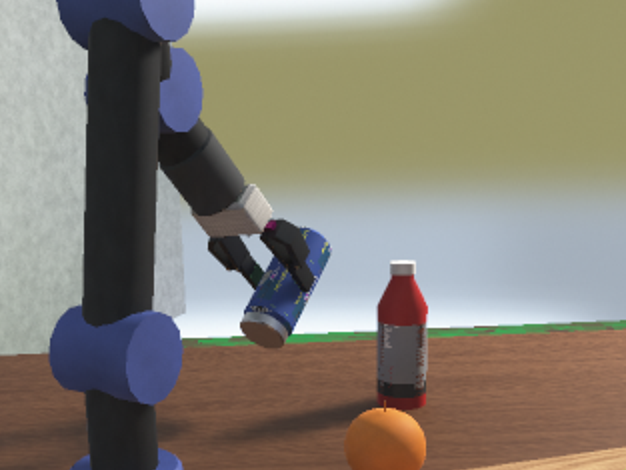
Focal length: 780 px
* **the bottle at <403, 341> distance from viewpoint:** 923mm
* **camera range to point <457, 381>:** 1046mm
* **point <237, 391> z-depth:** 1007mm
* **far object point <383, 329> vs point <231, 353>:** point <231, 353>
* **spatial distance the bottle at <403, 341> to point <457, 381>:** 165mm
* **point <237, 391> ↔ point <123, 331> distance:** 403mm
* **depth reading for point <123, 331>:** 629mm
